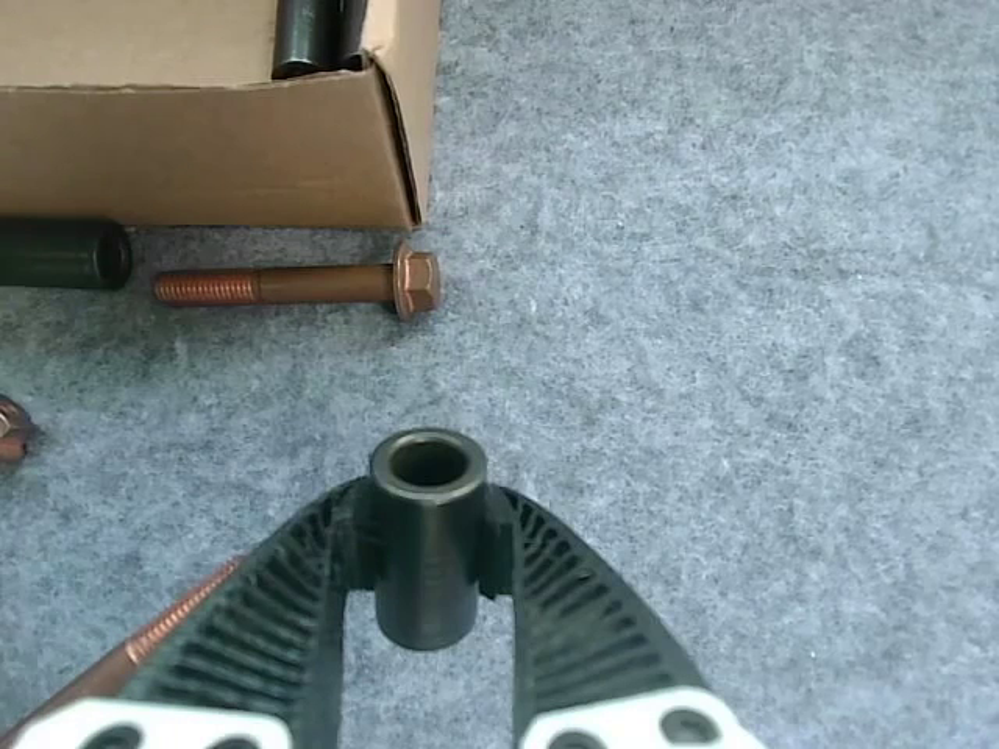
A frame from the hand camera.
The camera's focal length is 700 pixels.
Please tell me how long the dark cylinder near [428, 472] is.
[A] 5.8 centimeters
[B] 3.9 centimeters
[C] 2.6 centimeters
[D] 1.7 centimeters
B

Let's figure out how wide the dark cylinder near [428, 472] is.
1.5 centimeters.

Need depth of the dark cylinder near [428, 472] from the camera.
[A] 17.1 centimeters
[B] 12.1 centimeters
B

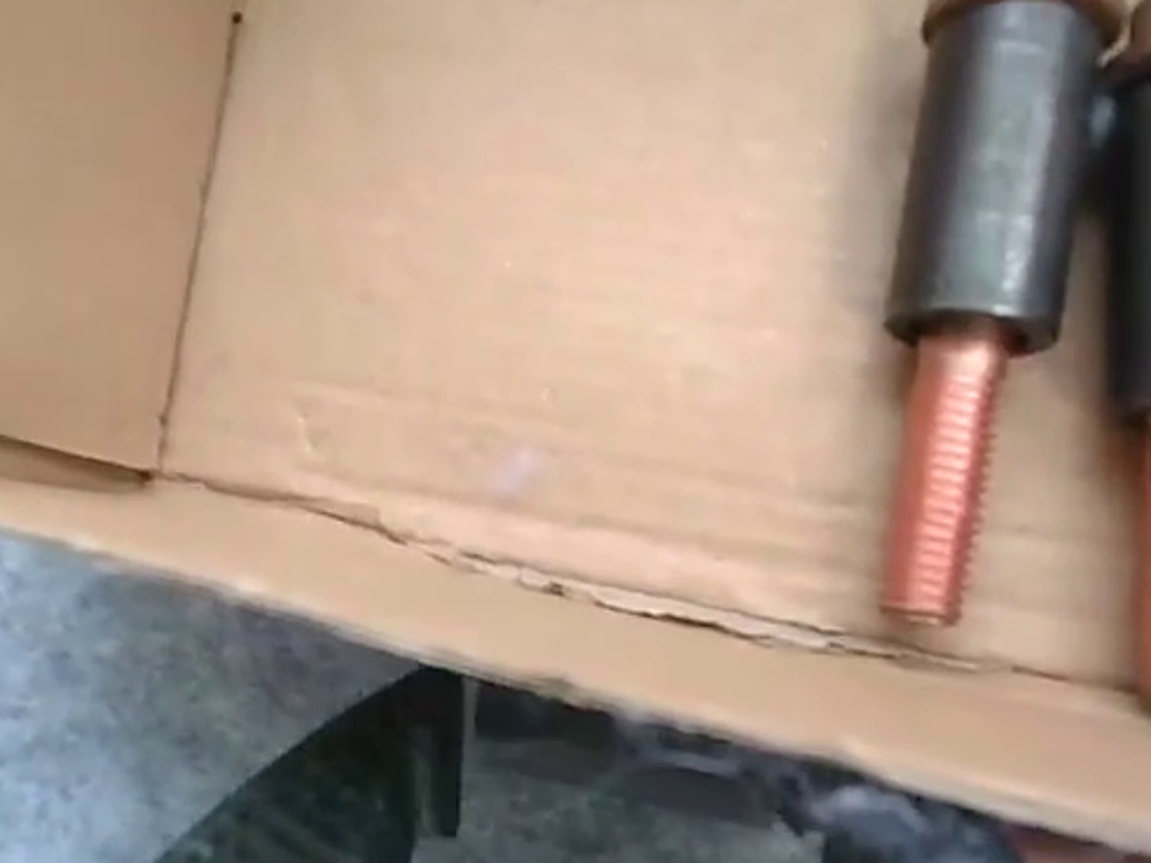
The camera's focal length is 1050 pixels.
Please tell me how long the copper threaded shaft near [957, 358] is.
[A] 11.6 centimeters
[B] 5.3 centimeters
[C] 7.8 centimeters
[D] 3.6 centimeters
D

Need depth of the cardboard box from the camera.
[A] 14.7 centimeters
[B] 134.9 centimeters
[C] 64.4 centimeters
[D] 30.8 centimeters
A

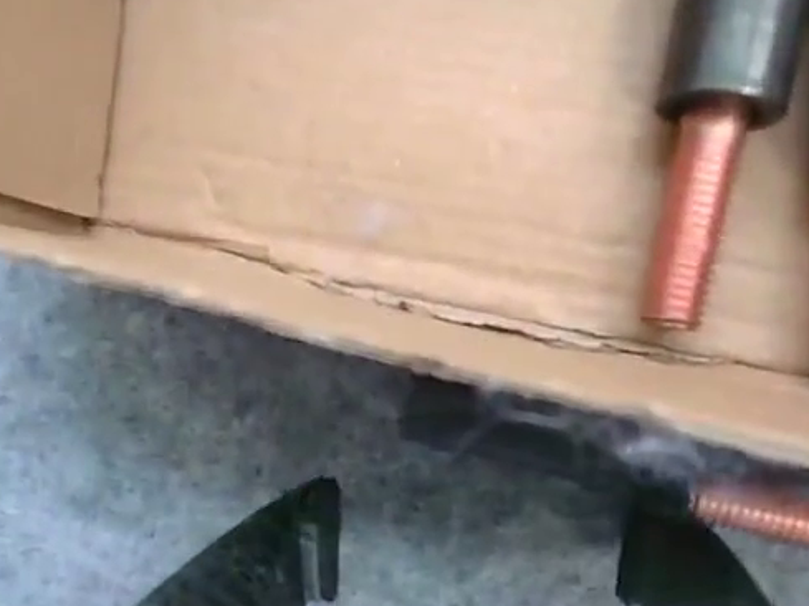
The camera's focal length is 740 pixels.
Need depth of the copper threaded shaft near [713, 129] from the camera.
[A] 22.5 centimeters
[B] 11.6 centimeters
B

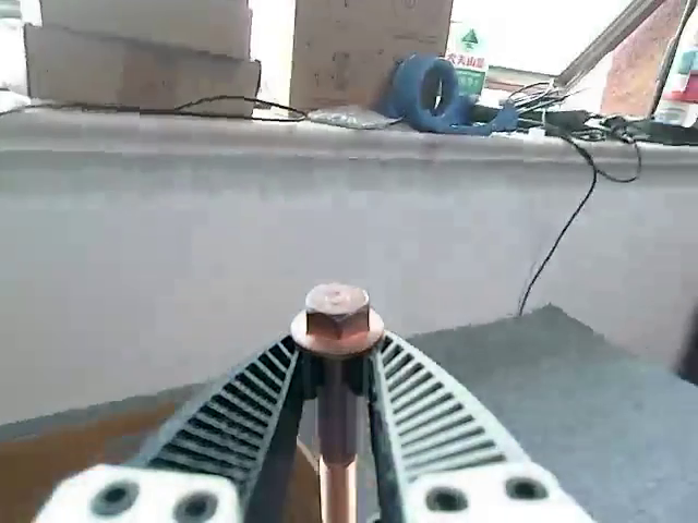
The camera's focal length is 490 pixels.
Need depth of the bolt near [338, 309] from the camera.
[A] 21.8 centimeters
[B] 11.8 centimeters
B

